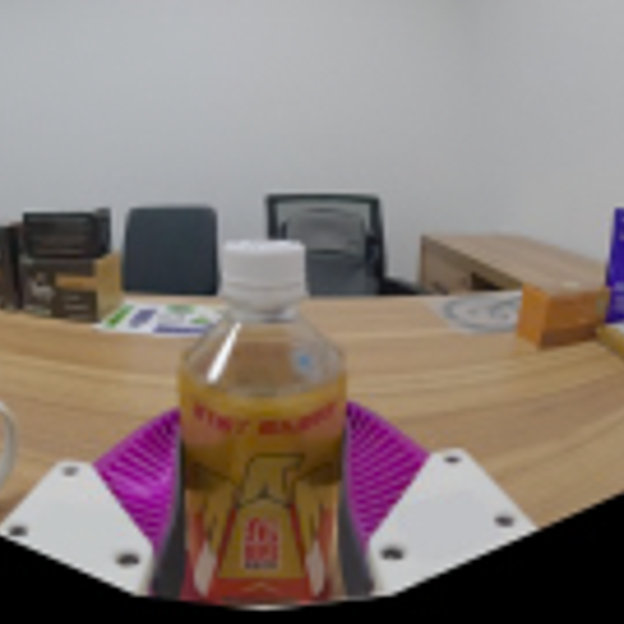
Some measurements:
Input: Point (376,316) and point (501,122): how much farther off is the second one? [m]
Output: roughly 0.853 m
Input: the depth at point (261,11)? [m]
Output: roughly 1.389 m
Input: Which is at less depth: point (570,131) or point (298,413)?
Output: point (298,413)
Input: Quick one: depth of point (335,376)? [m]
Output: roughly 0.114 m
